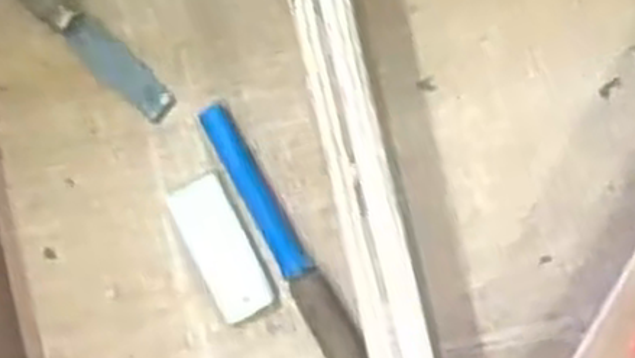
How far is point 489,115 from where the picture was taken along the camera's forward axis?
0.776m

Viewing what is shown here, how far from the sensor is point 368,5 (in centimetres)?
77.8

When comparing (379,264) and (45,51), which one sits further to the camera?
(45,51)

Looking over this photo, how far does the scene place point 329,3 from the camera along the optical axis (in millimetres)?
642

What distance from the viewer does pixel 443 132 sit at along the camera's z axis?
2.551 feet

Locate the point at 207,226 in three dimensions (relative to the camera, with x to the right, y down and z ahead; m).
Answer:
(-0.077, 0.034, 0.781)

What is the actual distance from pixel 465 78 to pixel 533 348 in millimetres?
195

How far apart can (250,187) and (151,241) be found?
83 millimetres

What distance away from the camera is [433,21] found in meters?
0.779

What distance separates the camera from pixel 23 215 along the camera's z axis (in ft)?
2.620

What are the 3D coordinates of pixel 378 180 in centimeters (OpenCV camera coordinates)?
(3.5, 0.1, 64.1)

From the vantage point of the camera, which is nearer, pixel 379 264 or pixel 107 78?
pixel 379 264

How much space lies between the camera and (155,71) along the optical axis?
2.588 ft

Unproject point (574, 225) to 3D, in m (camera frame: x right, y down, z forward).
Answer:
(0.180, 0.032, 0.771)

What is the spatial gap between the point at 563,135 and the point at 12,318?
40.8 cm

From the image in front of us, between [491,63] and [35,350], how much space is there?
384 millimetres

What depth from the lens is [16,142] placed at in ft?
2.602

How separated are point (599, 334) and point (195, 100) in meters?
0.334

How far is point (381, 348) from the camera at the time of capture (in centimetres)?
63.8

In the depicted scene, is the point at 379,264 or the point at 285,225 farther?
the point at 285,225

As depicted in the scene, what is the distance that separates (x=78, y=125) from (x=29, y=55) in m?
0.059
